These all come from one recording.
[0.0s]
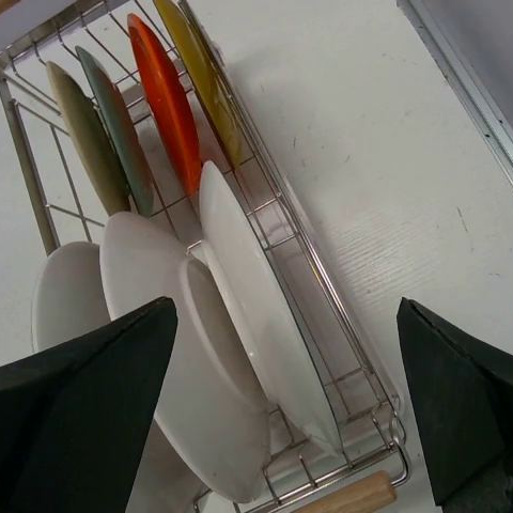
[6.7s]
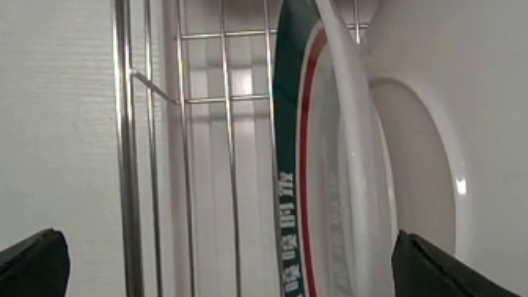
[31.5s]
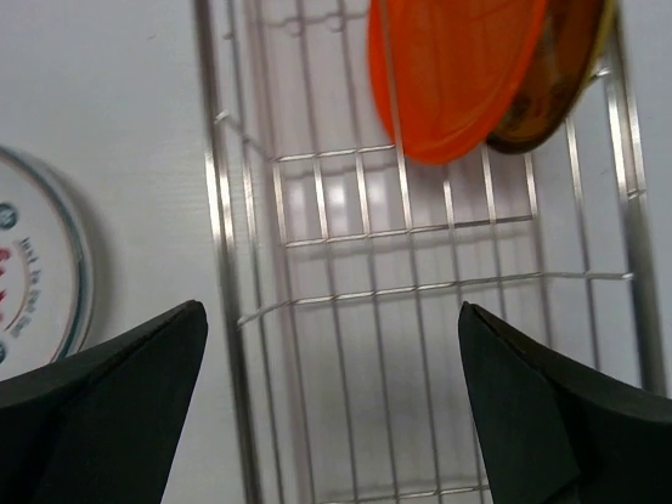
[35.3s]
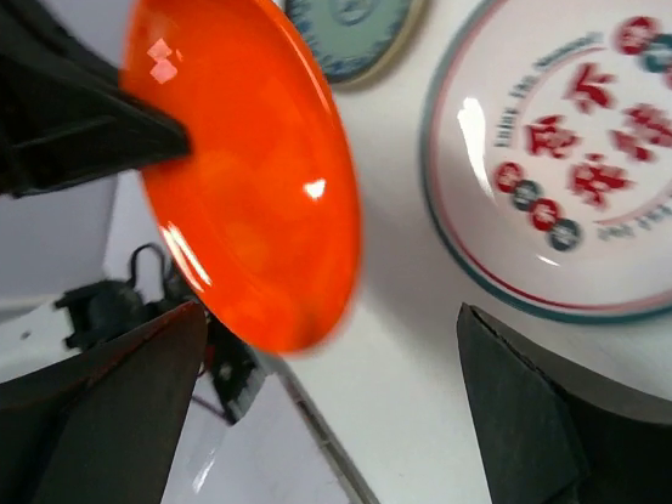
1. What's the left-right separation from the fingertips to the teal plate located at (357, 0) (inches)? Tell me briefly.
It's 0.4 inches to the right.
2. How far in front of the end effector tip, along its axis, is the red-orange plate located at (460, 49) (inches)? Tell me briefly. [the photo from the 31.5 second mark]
5.8 inches from the fingertips.
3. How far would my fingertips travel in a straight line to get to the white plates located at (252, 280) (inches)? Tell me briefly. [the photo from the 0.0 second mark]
My estimate: 2.5 inches.
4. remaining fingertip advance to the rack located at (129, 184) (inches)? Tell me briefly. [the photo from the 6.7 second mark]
It's 3.1 inches.
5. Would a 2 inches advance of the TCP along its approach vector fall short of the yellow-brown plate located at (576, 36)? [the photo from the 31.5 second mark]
Yes.
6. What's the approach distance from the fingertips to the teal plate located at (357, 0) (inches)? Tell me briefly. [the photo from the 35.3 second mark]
Estimated 12.7 inches.
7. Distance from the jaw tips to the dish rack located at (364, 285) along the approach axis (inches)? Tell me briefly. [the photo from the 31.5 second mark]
I'd say 4.4 inches.
